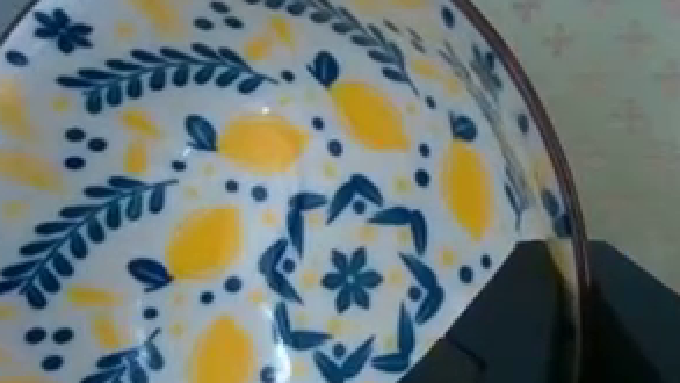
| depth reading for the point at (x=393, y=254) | 0.146 m |
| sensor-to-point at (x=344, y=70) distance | 0.142 m |
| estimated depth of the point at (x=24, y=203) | 0.159 m |
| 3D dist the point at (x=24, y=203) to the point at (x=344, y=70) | 0.067 m |
